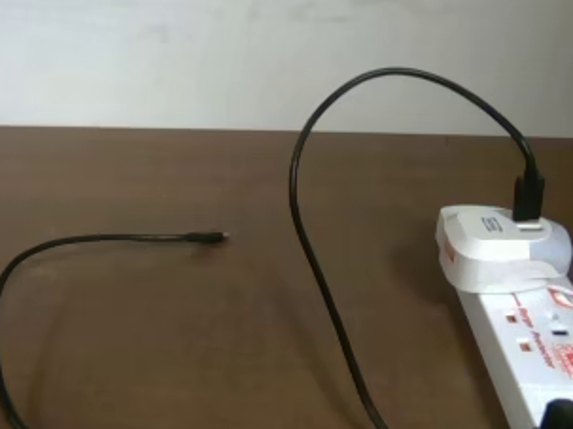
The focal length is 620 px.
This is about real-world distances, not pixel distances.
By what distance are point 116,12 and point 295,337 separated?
1.205 ft

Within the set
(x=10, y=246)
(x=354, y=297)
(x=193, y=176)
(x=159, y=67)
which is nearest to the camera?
(x=354, y=297)

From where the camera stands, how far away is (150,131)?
61.6 cm

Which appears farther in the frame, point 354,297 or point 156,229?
point 156,229

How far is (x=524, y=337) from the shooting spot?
339 mm

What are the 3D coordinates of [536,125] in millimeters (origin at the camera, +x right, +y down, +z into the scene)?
(254, -91, 641)

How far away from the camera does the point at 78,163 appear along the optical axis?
1.792 ft

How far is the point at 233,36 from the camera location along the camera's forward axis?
58.0 cm

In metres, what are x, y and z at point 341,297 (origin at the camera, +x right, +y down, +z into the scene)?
(0.035, 0.053, 0.401)

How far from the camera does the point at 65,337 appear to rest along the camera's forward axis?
353mm

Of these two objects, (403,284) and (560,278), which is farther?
(403,284)

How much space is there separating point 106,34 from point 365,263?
335 mm

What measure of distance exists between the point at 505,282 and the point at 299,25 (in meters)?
0.327

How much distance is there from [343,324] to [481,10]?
0.358 m

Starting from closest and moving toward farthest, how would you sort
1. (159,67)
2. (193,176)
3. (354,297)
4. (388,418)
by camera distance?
(388,418)
(354,297)
(193,176)
(159,67)

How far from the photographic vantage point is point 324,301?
0.397 metres

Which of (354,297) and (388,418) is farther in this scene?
(354,297)

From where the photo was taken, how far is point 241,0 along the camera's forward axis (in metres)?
0.564

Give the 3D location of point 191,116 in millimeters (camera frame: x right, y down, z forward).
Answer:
(-97, -100, 619)

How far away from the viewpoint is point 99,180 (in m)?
0.523

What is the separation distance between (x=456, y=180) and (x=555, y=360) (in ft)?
0.837

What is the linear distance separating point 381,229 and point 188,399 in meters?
0.216

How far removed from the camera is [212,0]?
56.2 cm
